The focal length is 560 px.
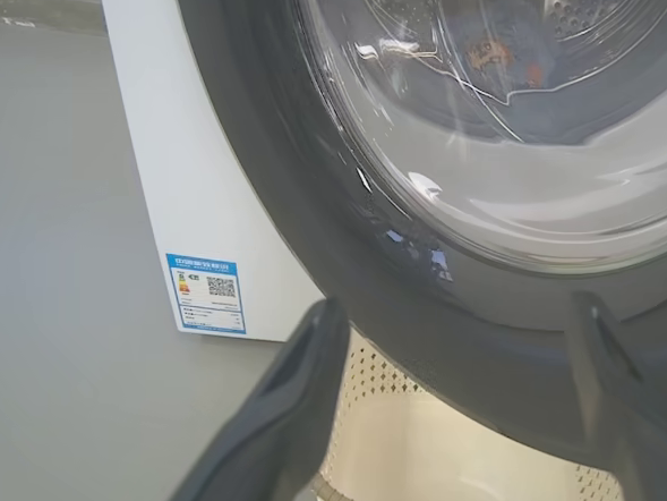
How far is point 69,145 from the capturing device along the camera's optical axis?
92.8cm

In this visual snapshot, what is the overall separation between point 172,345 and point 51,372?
109 millimetres

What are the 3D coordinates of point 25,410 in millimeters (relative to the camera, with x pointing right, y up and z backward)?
(-276, -147, -594)

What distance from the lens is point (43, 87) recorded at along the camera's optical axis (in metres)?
1.041

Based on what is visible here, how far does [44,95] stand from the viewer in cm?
102.7

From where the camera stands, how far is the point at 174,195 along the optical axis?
0.510m

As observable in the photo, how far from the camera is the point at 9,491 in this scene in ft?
1.757

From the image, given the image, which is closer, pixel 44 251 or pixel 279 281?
pixel 279 281

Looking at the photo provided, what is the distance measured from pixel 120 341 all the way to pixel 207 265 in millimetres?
159

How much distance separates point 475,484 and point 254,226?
12.37 inches

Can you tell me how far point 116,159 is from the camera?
0.902 meters

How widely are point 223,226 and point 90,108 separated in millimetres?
602

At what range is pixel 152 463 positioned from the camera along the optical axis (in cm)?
54.9

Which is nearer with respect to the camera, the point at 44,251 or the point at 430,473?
the point at 430,473

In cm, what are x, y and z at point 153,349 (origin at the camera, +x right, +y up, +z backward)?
(-18.1, -10.3, -64.4)

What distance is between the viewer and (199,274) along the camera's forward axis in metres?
0.571

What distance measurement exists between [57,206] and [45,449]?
36.4 centimetres

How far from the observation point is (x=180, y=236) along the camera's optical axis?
54.2 centimetres

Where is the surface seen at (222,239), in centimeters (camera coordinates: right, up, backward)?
(-9.5, 0.9, -53.5)

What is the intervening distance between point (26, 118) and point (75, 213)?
272 mm
